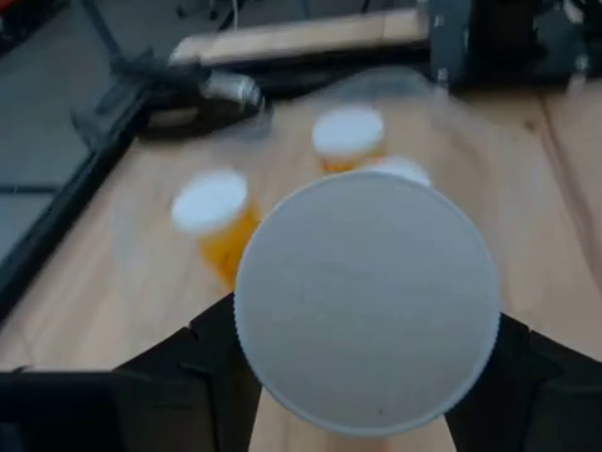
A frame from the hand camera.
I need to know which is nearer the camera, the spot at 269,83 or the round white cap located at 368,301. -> the round white cap located at 368,301
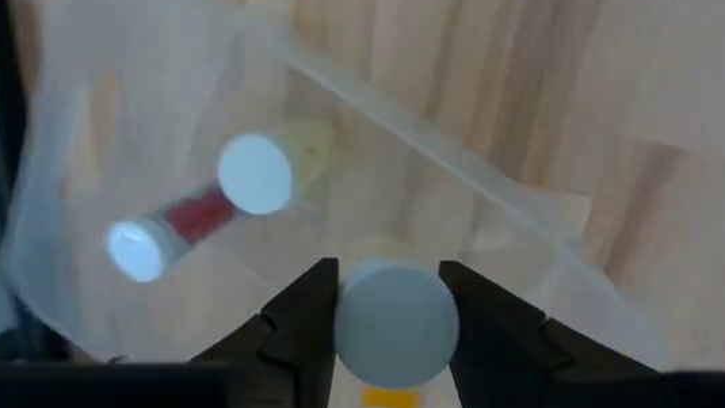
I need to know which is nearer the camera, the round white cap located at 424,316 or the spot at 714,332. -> the round white cap located at 424,316
